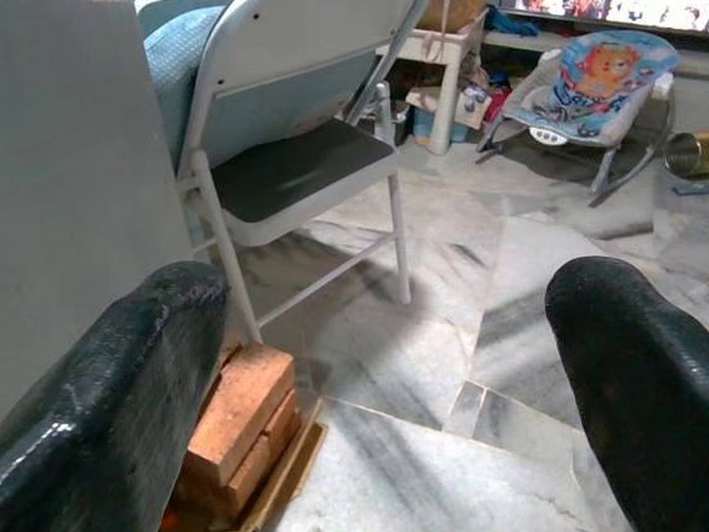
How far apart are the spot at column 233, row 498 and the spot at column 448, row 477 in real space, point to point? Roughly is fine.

14 in.

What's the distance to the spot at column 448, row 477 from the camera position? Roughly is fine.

34 in.

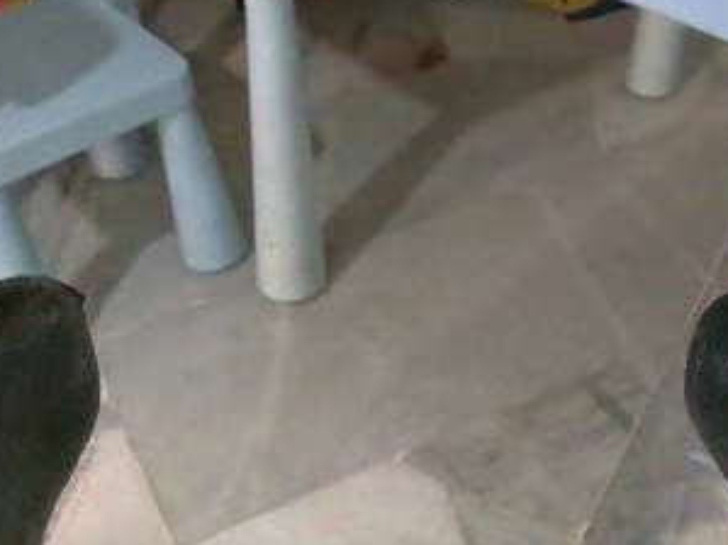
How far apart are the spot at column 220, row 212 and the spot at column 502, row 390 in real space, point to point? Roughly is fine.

15 in.

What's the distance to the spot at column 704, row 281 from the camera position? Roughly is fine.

47 in.

